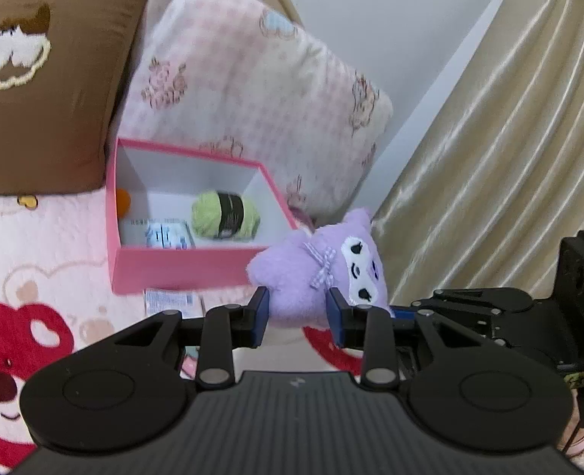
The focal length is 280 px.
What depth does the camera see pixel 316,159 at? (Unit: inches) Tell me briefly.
Approximately 24.3 inches.
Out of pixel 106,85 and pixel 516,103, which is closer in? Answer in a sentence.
The closer one is pixel 106,85.
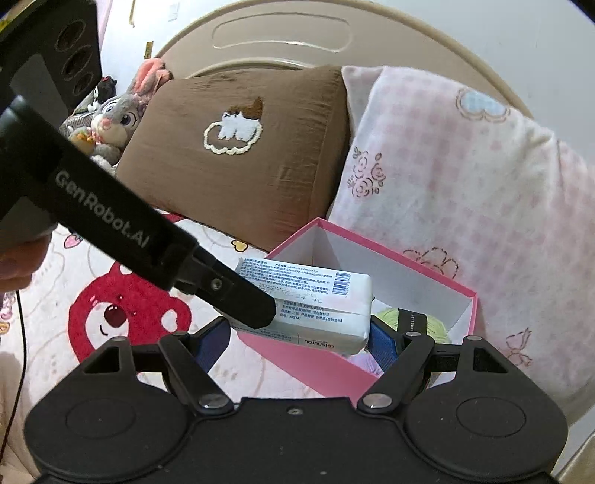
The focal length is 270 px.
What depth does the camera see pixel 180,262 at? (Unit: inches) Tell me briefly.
Approximately 3.0 inches.
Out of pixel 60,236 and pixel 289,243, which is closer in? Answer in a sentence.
The closer one is pixel 289,243.
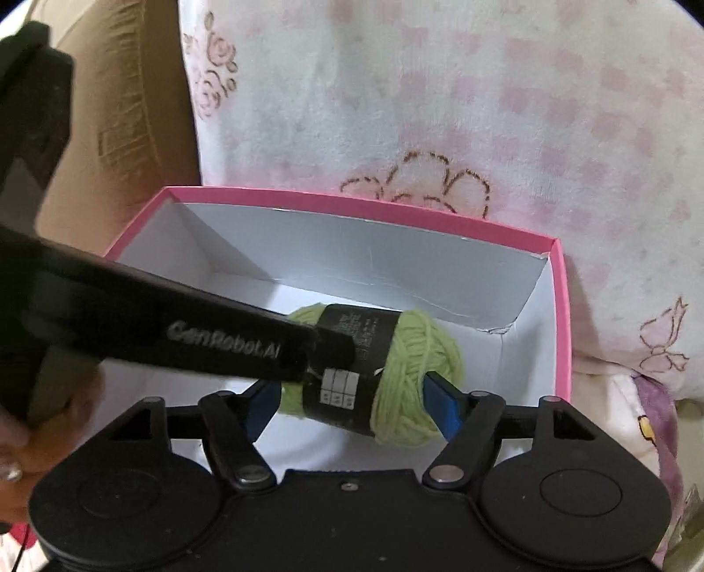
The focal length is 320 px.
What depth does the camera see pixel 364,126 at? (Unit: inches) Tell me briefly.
Approximately 6.2 inches.
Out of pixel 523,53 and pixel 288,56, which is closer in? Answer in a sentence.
The closer one is pixel 523,53.
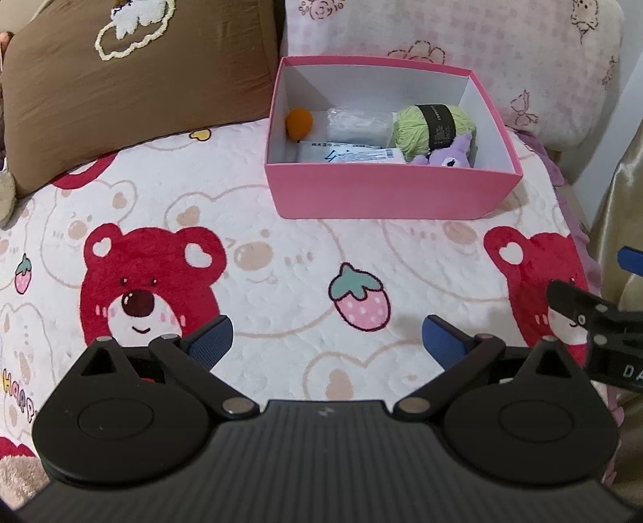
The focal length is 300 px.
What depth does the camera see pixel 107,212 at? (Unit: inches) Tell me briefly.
Approximately 14.9 inches.
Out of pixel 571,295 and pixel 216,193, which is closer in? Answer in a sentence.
The closer one is pixel 571,295.
